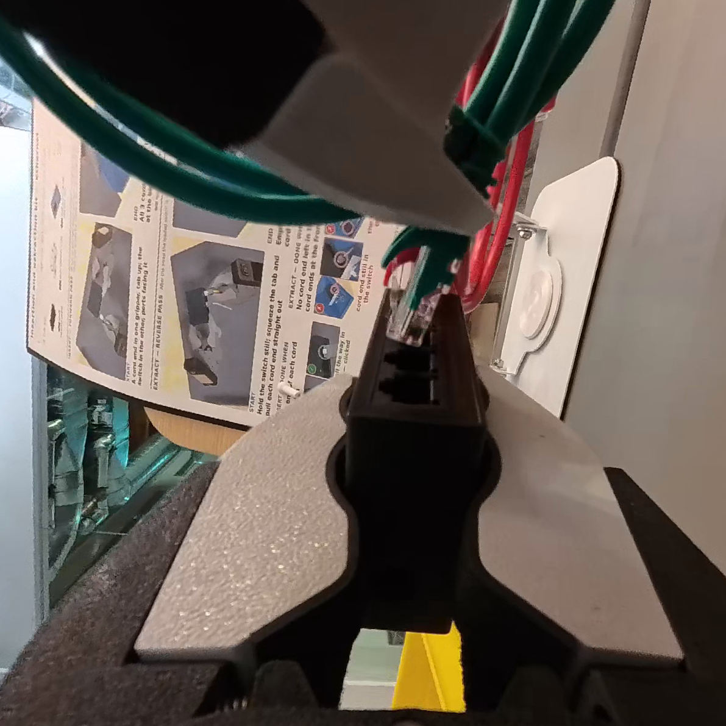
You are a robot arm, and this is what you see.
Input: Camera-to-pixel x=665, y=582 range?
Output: about 6.5 cm
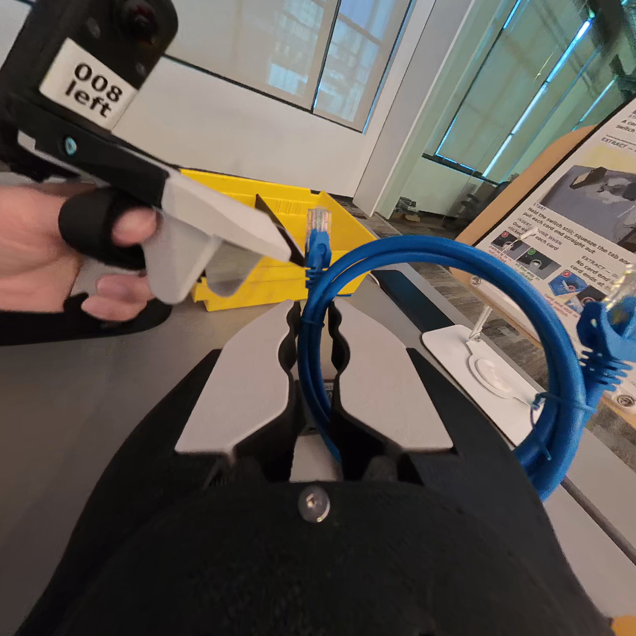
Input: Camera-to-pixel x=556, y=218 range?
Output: about 33.5 cm
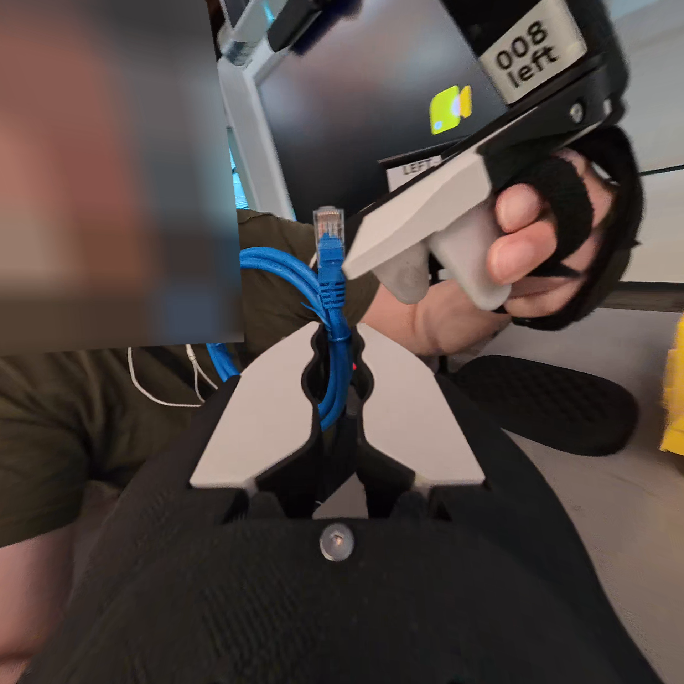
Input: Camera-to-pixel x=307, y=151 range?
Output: about 183.1 cm
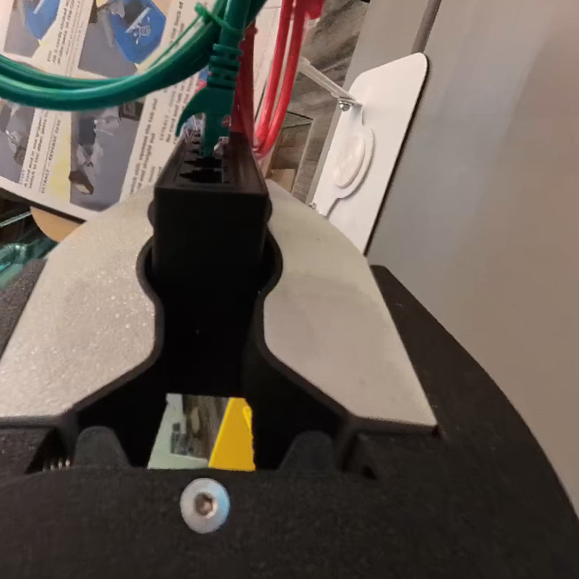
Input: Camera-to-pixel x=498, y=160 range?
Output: about 29.7 cm
